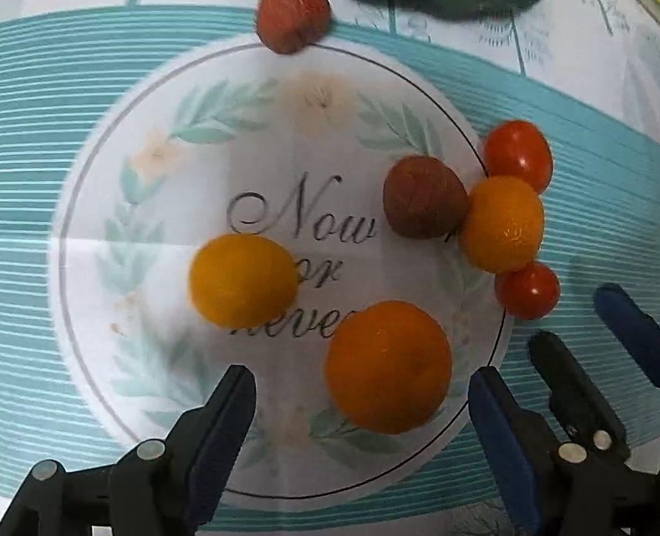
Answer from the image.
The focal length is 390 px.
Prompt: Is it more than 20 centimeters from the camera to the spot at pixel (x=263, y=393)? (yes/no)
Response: no

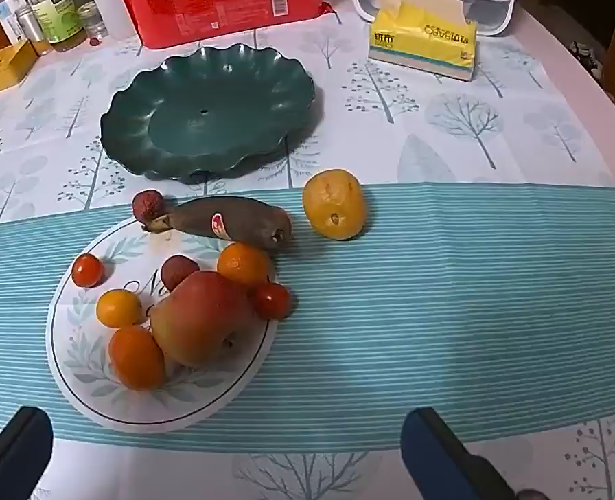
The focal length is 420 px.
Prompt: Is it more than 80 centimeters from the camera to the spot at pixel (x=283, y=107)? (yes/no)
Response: no

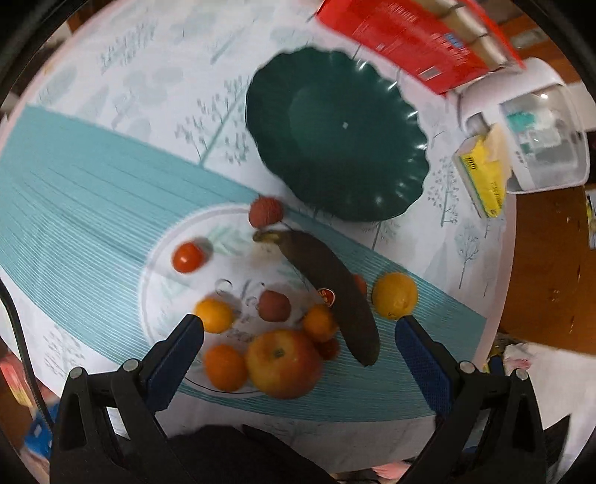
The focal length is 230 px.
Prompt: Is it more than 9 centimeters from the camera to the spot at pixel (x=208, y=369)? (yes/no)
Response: yes

